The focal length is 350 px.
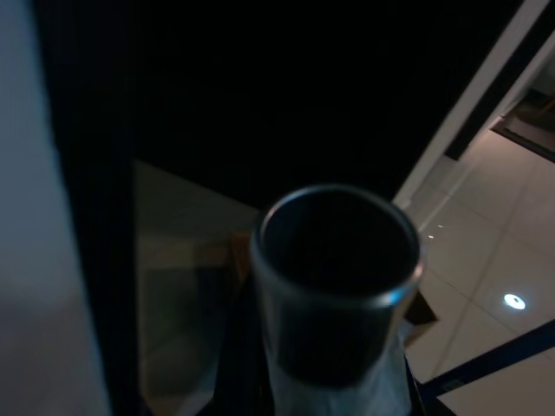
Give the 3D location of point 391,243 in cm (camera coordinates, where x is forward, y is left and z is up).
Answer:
(7.3, -2.4, -0.7)

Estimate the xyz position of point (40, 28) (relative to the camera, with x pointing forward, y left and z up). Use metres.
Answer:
(0.110, 0.076, 0.058)

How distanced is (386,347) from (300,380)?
0.060 ft

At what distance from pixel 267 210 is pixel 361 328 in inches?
1.15

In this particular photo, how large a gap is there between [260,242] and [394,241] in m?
0.028

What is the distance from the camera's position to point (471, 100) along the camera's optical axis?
2.821ft

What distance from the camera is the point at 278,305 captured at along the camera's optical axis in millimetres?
63

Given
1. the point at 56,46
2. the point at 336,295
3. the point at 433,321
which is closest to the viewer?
the point at 336,295

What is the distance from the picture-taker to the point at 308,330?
62mm

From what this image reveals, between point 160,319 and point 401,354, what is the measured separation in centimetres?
80.3

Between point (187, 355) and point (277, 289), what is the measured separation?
80.1 cm

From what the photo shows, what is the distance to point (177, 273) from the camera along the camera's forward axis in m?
0.855

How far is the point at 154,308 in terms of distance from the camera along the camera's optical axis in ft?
2.618

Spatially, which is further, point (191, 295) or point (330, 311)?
point (191, 295)

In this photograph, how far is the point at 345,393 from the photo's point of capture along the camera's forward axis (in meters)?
0.068

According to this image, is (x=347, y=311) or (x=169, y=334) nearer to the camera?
(x=347, y=311)

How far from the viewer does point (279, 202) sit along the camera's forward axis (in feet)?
0.238

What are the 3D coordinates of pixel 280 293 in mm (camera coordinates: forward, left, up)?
(61, -1, -15)

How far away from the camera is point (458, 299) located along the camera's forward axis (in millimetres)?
1030

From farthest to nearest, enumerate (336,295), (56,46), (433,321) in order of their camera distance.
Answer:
(433,321) → (56,46) → (336,295)

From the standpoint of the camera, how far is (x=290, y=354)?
2.66 inches

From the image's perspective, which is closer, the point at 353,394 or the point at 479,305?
the point at 353,394

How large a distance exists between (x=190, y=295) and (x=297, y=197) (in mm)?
818
